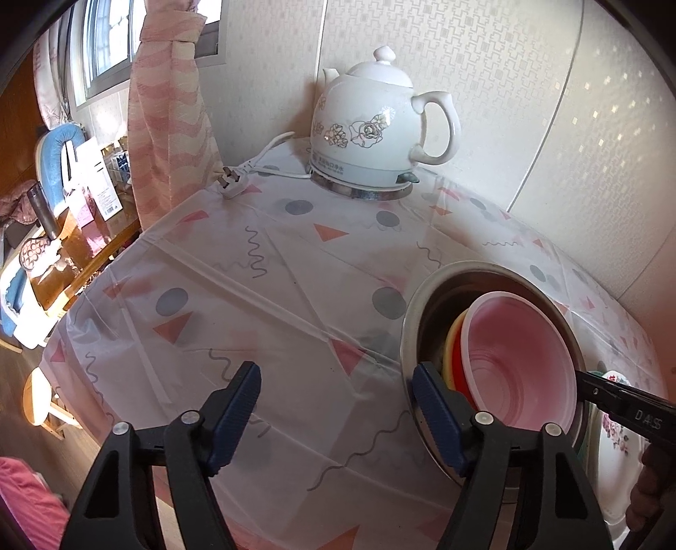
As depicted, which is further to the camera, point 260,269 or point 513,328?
point 260,269

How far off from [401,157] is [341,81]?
119 mm

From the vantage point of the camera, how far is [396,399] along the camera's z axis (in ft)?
0.54

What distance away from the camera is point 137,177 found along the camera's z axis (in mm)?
356

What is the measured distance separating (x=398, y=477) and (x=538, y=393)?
0.407 ft

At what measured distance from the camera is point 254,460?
129 millimetres

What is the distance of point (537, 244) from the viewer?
1.078 feet

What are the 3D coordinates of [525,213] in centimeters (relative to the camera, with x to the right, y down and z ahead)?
(34.2, -14.9, 36.1)

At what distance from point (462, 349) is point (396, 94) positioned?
0.27 m

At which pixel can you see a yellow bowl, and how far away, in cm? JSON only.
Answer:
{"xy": [454, 351], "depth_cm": 13.1}

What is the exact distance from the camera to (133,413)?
12.5 cm

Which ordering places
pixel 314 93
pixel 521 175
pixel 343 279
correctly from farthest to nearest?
pixel 314 93 > pixel 521 175 > pixel 343 279

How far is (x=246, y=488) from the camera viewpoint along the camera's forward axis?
116mm

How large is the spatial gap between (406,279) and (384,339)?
0.07 metres

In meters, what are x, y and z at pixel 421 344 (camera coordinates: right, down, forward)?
(0.053, 0.030, 0.153)

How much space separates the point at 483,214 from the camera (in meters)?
0.34

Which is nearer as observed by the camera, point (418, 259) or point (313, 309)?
point (313, 309)

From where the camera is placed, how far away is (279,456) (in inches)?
5.22
